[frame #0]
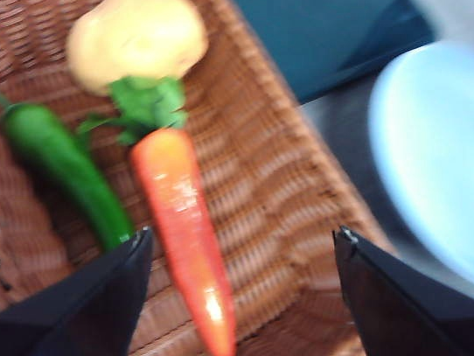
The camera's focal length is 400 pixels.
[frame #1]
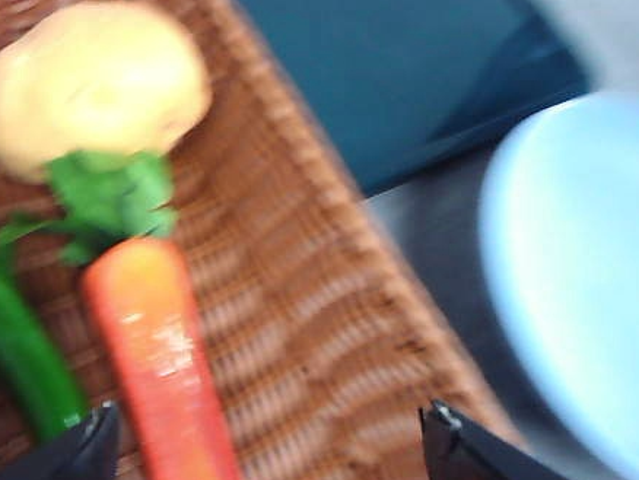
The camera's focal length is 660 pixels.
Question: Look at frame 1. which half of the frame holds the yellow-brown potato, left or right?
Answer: Left.

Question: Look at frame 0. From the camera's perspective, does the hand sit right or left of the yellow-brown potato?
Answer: Right.

